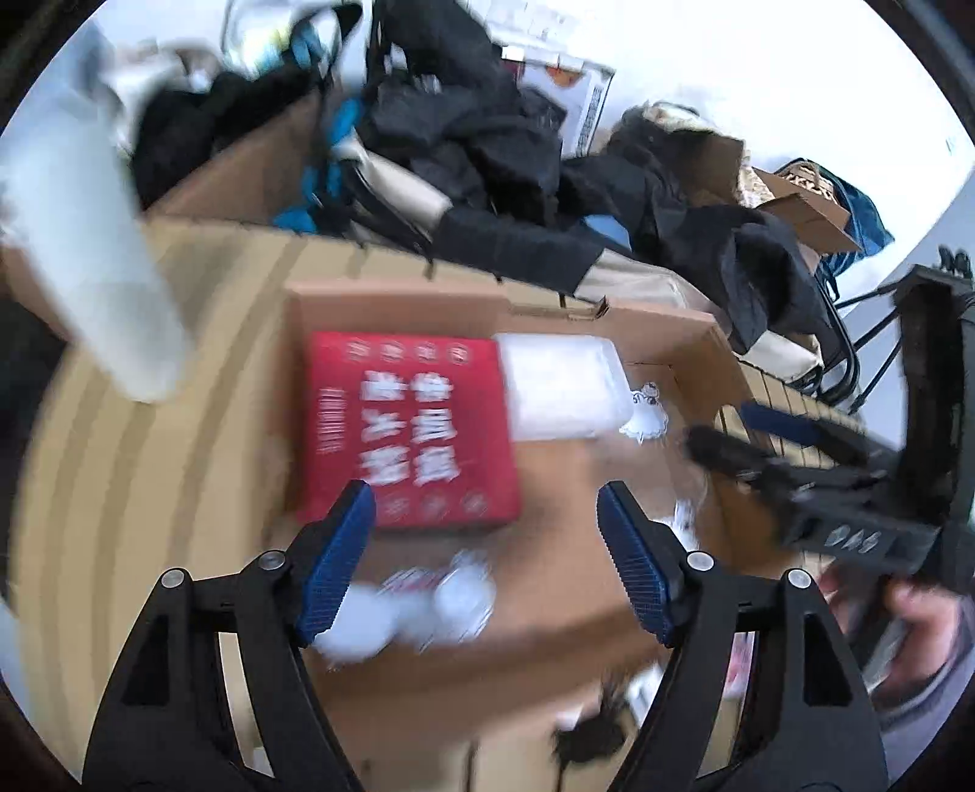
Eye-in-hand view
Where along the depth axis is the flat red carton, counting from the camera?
7.2 in
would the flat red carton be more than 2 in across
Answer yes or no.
Yes
